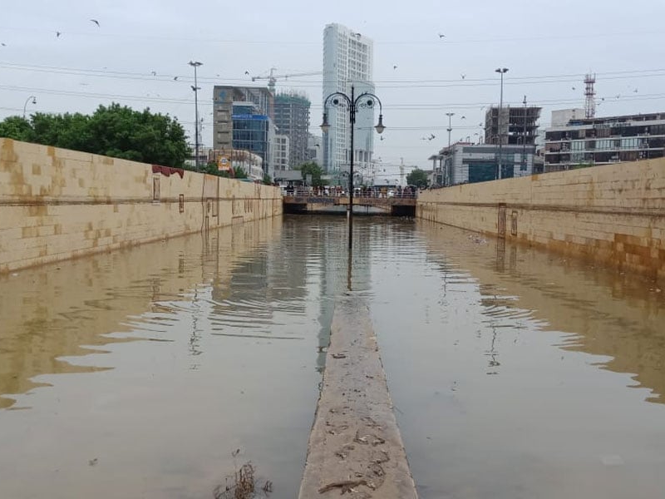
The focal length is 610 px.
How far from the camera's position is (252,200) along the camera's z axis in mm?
45346

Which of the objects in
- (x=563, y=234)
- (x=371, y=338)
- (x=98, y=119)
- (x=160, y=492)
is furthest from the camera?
(x=98, y=119)

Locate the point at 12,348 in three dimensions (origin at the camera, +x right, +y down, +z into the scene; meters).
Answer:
(-3.55, 1.10, 6.88)

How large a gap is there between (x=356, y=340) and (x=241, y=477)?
128 inches

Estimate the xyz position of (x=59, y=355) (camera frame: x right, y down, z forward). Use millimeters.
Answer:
(-2953, 1147, 6697)

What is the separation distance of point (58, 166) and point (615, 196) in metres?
14.1

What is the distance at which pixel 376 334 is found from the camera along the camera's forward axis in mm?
8166

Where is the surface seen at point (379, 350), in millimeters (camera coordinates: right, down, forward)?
(554, 1187, 7163)

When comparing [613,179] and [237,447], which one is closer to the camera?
[237,447]

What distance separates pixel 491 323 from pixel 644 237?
23.7 feet

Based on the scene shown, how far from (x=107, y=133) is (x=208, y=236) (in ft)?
80.7

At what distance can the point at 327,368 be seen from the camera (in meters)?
5.73

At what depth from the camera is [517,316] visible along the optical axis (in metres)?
9.51

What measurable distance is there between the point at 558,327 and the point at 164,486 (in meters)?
6.58

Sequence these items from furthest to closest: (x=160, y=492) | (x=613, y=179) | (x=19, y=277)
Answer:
1. (x=613, y=179)
2. (x=19, y=277)
3. (x=160, y=492)

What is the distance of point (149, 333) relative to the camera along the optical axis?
7.85 m

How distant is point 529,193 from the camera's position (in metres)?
24.2

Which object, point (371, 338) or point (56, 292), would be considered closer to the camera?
point (371, 338)

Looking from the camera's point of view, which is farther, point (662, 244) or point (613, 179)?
point (613, 179)

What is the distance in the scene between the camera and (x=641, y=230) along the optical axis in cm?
1416

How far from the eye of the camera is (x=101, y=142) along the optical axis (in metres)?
46.9

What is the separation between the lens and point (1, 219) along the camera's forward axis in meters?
12.2

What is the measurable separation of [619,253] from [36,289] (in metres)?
13.4
